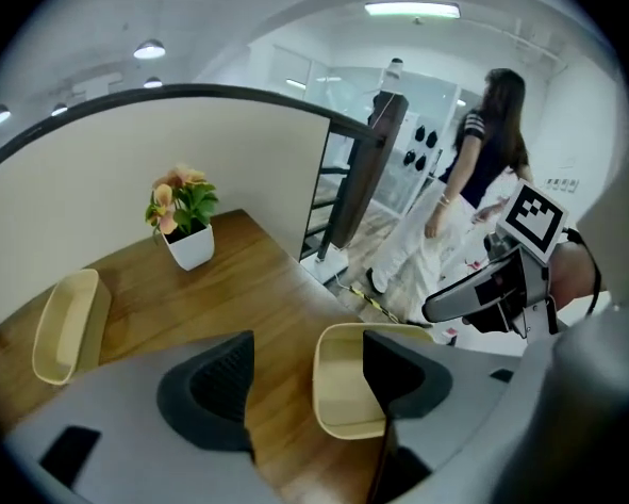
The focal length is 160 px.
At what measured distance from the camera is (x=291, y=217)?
53.6cm

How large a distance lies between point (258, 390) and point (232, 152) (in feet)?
1.303

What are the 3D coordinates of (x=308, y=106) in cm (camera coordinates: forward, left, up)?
(32.0, 1.3, 36.3)

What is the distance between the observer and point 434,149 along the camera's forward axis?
1858 mm

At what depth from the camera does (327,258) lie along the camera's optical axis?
4.149 feet

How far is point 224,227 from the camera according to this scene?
1.024 ft

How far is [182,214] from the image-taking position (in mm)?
159

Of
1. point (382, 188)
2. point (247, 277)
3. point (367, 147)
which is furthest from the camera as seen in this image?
point (382, 188)

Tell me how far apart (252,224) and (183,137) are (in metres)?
0.219

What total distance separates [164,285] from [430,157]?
3.054 m

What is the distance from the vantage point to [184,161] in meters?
0.221

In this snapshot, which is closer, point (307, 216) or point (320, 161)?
point (320, 161)

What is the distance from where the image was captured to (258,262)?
267 millimetres

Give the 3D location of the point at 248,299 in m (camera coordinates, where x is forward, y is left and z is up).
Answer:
(0.213, 0.093, -0.068)

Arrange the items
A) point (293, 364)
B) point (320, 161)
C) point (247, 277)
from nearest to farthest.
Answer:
point (293, 364), point (247, 277), point (320, 161)

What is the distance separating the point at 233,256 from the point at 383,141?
1002 millimetres

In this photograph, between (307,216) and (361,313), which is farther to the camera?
(361,313)

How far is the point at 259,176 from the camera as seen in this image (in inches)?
14.12

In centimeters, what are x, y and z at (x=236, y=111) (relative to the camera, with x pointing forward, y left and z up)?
(22.9, 14.5, 26.9)

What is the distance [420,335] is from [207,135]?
1.506 ft

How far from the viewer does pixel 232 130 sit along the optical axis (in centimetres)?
24.9

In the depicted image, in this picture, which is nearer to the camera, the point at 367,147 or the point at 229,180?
the point at 229,180

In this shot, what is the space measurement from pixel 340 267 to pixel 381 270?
31.6 centimetres
